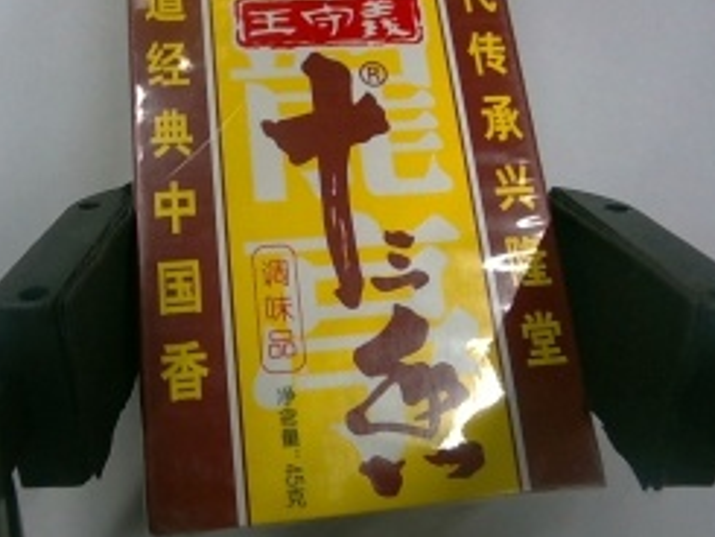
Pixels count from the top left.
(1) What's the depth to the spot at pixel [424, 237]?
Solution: 7.8 centimeters
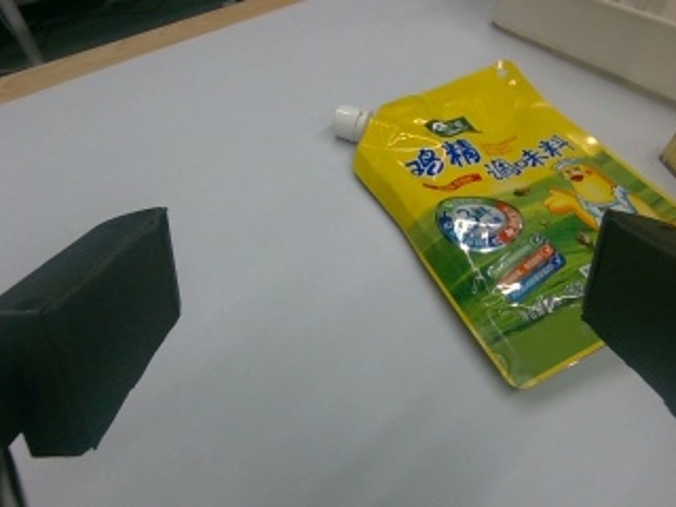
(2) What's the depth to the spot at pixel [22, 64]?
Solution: 153.6 centimeters
